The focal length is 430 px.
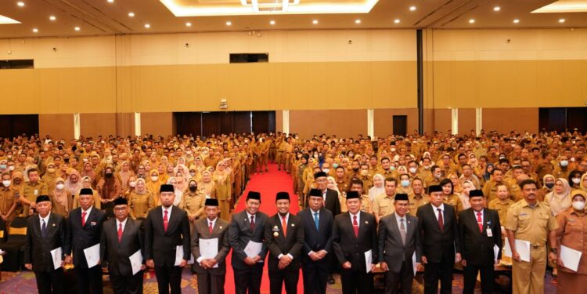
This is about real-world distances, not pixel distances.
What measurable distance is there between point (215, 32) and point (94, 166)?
1446cm

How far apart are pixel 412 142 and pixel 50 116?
2018 centimetres

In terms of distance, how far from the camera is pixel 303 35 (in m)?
24.4

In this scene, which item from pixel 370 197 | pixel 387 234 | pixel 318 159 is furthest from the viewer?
pixel 318 159

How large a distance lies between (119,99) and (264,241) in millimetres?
21881

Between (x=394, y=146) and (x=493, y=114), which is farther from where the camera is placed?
(x=493, y=114)

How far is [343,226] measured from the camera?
5.56 meters

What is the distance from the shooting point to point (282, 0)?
60.7 feet

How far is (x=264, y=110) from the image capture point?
994 inches

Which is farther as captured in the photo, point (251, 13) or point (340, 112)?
point (340, 112)

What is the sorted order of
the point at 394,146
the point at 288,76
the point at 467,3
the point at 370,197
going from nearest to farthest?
the point at 370,197, the point at 394,146, the point at 467,3, the point at 288,76

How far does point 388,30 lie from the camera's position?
2447 centimetres

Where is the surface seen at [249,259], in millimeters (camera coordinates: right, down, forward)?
(-540, 1367, 5297)

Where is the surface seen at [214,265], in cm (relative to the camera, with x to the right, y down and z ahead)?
(-98, 147, 539)

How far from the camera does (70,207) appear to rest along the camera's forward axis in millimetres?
8422

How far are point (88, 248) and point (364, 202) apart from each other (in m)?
4.25

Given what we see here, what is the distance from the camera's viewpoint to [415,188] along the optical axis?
23.0 feet

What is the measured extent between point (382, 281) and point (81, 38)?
24.0 metres

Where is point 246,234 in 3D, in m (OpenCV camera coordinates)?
(-0.59, 1.09, 5.46)

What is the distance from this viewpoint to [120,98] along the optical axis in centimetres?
2478

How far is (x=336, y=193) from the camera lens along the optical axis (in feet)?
24.5

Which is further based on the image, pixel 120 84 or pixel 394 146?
pixel 120 84

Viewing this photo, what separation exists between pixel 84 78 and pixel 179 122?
228 inches
